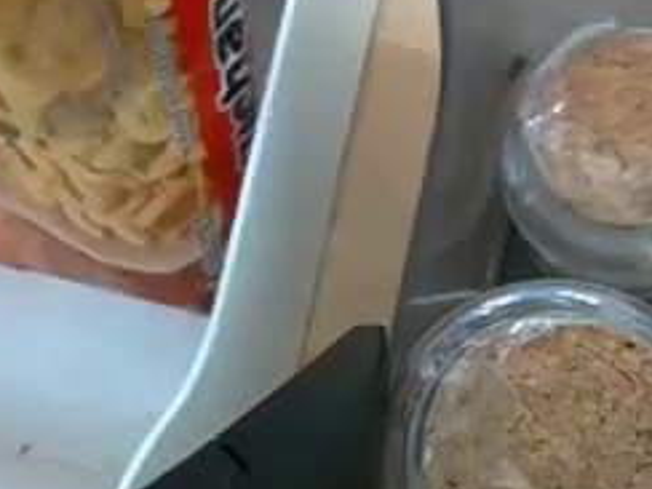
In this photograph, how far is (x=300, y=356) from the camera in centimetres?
19.3

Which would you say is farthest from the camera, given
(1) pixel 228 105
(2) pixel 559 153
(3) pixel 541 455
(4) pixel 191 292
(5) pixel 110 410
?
(5) pixel 110 410

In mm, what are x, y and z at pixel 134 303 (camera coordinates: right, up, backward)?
(-40, -13, -199)

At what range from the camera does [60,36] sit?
12.8cm

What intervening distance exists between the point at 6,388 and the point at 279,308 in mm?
77

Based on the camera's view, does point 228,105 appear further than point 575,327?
Yes

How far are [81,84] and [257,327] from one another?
5.0 centimetres

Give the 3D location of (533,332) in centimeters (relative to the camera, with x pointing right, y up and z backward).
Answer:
(2.2, -0.9, -9.0)

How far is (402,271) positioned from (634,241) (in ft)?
0.236

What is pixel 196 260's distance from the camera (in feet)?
0.541

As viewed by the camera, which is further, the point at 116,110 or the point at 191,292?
the point at 191,292

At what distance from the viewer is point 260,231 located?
148mm

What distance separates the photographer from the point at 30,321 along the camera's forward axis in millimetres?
209

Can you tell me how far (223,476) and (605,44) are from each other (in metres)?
0.087

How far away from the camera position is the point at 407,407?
91mm

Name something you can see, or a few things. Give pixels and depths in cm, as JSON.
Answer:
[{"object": "wrapped round cup", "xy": [559, 450], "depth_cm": 8.7}]

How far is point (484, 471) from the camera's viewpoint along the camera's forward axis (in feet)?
0.288

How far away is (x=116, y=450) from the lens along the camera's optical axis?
20.0 cm
